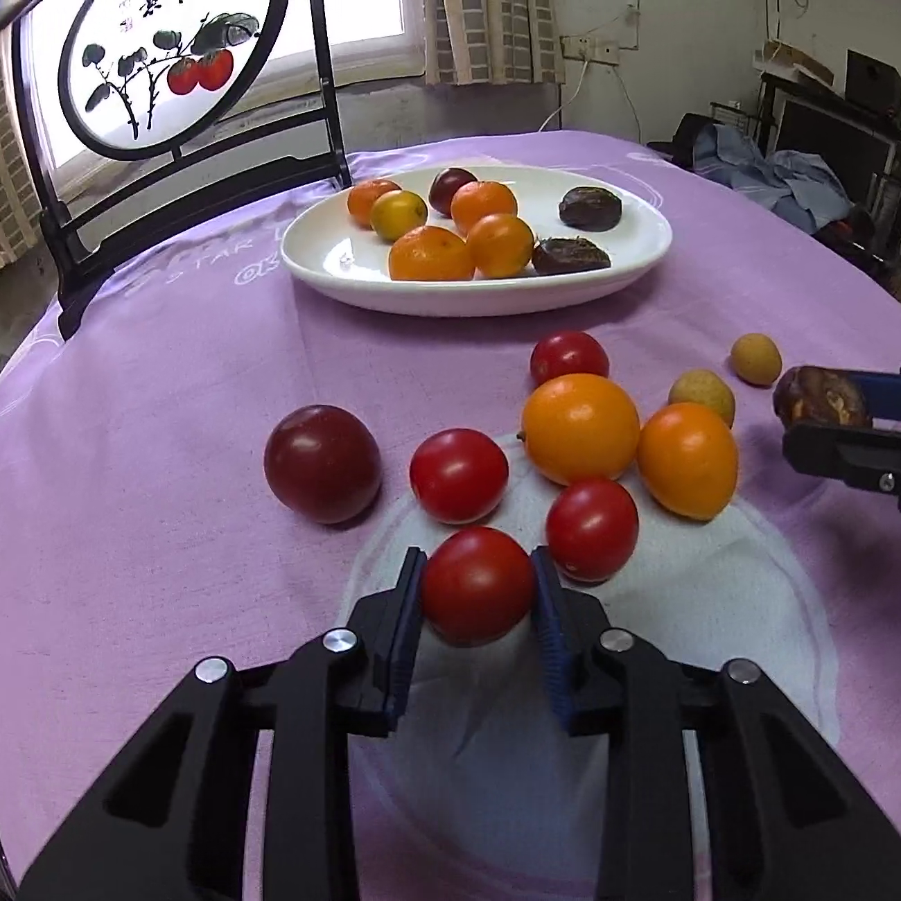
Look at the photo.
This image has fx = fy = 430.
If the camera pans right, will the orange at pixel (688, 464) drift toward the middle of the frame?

yes

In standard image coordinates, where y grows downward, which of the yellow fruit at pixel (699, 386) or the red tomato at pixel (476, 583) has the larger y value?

the red tomato

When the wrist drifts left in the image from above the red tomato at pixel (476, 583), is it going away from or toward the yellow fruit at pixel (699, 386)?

away from

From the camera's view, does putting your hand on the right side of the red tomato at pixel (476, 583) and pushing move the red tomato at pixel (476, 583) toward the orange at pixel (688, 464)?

no

